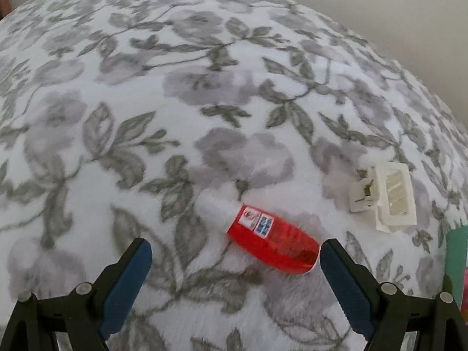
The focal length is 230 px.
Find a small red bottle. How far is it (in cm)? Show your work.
Position in the image: (270, 240)
Endpoints: (245, 249), (267, 211)
Span in the image = √((267 − 245)² + (249 − 211)²) = 44 px
Actual span ≈ 2.4 cm
Depth = focal length × actual span ÷ span in the image = 230 × 2.4 ÷ 44 = 12.5 cm
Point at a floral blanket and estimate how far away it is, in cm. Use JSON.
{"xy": [92, 44], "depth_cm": 18.5}
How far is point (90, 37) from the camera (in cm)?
19.1
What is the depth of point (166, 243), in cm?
12.6
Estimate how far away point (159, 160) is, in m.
0.15
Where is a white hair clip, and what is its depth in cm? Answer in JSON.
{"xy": [383, 196], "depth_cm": 14.3}
